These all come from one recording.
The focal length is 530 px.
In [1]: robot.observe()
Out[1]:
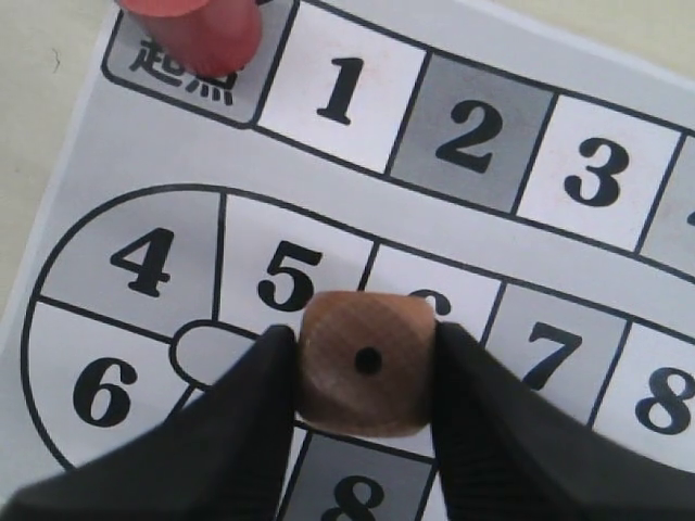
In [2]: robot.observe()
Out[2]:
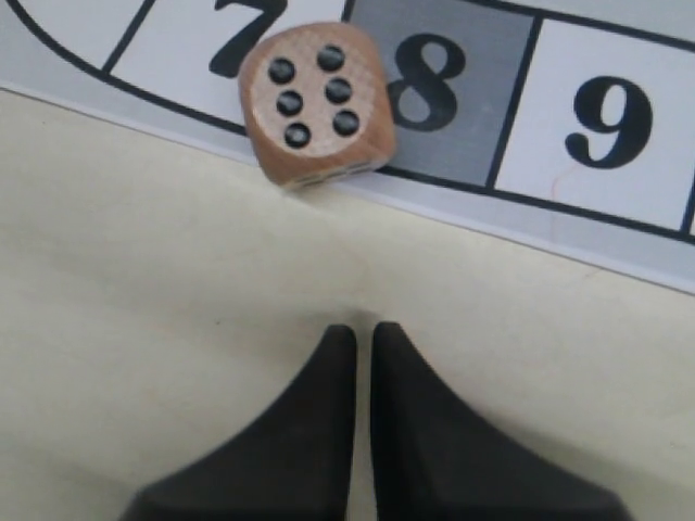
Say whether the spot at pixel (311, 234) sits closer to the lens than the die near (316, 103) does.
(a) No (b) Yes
a
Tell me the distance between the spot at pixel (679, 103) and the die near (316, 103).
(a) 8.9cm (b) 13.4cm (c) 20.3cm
a
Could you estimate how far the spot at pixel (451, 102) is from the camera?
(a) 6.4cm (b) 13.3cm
b
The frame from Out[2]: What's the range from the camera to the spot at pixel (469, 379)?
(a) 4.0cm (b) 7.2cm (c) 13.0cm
c
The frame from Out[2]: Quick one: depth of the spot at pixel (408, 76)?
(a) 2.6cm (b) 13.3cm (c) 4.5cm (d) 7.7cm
b
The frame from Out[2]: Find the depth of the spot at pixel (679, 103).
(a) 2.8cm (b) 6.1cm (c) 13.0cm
c
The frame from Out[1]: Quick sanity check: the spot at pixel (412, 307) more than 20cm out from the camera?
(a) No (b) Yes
a
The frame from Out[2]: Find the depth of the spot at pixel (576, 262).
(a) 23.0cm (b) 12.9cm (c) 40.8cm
b
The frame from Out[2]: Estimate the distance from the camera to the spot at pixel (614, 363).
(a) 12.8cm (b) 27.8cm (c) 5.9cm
a
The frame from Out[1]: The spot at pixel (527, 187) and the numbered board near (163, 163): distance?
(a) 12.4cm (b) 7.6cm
a
